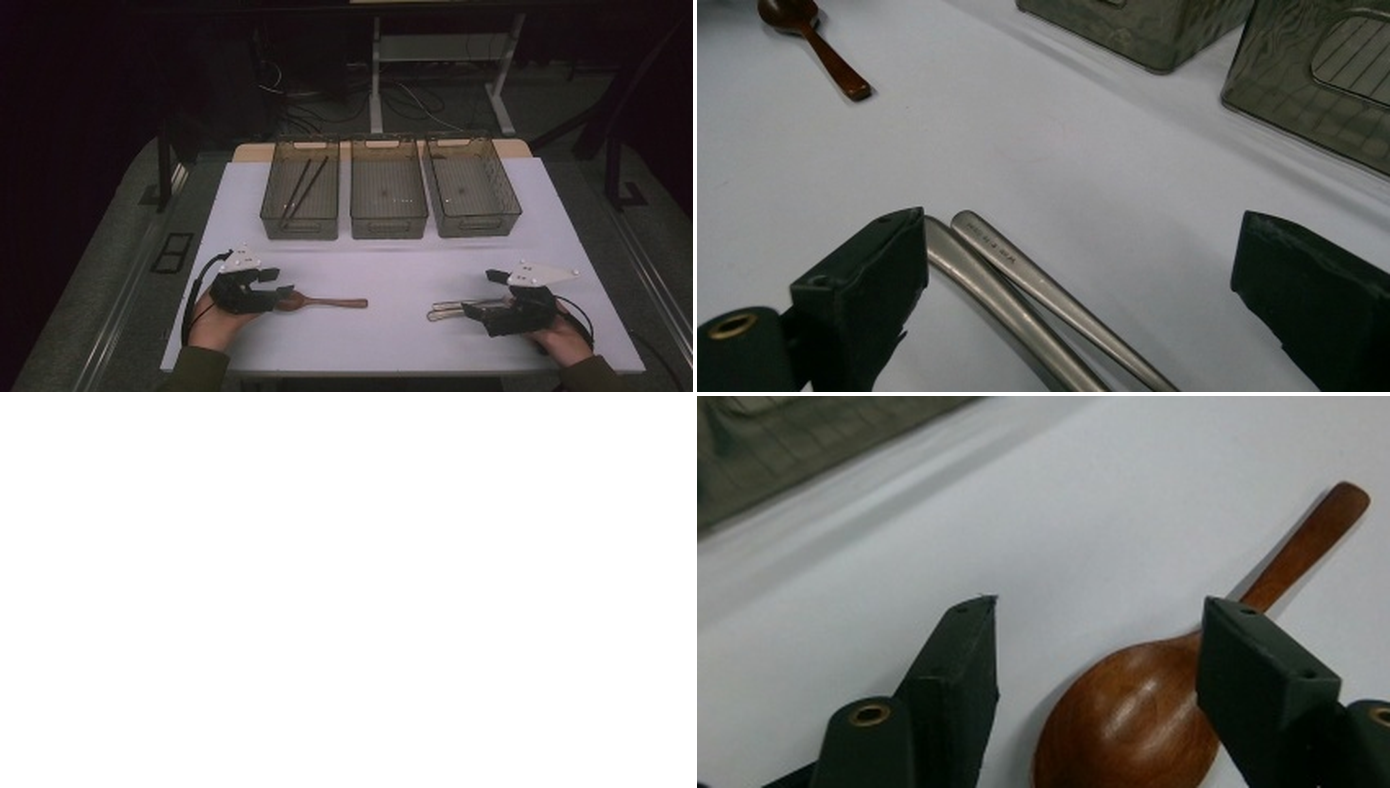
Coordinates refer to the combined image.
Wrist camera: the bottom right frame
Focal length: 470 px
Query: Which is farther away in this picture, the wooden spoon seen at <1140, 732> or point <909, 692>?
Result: Probably the wooden spoon seen at <1140, 732>.
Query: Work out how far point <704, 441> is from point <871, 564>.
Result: My estimate is 0.057m.
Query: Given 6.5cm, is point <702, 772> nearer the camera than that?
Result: no
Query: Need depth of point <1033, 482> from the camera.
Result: Depth: 0.188m.
